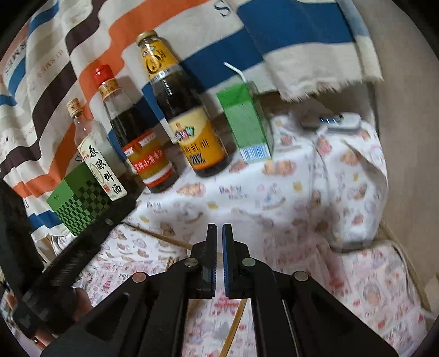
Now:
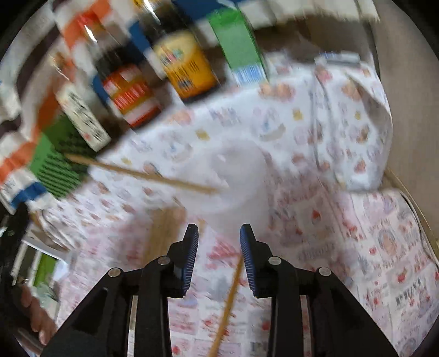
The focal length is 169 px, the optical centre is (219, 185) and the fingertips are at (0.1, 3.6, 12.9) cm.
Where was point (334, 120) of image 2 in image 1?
[331, 188]
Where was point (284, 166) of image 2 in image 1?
[285, 229]
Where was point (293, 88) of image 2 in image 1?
[294, 163]
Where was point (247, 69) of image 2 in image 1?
[254, 149]
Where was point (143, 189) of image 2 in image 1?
[158, 241]
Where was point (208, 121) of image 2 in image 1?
[217, 195]
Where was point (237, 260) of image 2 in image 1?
[237, 309]
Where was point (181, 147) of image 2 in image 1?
[193, 214]
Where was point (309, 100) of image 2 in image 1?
[309, 172]
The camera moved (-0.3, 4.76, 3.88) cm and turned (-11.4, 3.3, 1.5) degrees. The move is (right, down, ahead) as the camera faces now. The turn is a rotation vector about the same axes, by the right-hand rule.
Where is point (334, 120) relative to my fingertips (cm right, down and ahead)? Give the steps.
Match in image 1: (331, 188)
Lens distortion: too large to triangulate
Depth ≈ 18.4 cm
Right of the camera ≈ 16.0 cm
Down from the camera ≈ -9.0 cm
From the fingertips = (right, down, depth) - fingertips = (16.0, -9.0, 18.4) - (0.1, 3.6, 12.9) = (15.9, -12.6, 5.5) cm
Between the fingers? no
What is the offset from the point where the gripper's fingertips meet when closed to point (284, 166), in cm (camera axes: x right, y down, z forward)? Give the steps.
Match in image 1: (285, 229)
Lens distortion: too large to triangulate
Depth ≈ 25.6 cm
Right of the camera ≈ 10.5 cm
Down from the camera ≈ -3.0 cm
From the fingertips = (right, down, depth) - fingertips = (10.5, -3.0, 25.6) - (0.1, 3.6, 12.9) = (10.4, -6.6, 12.7) cm
Between the fingers? no
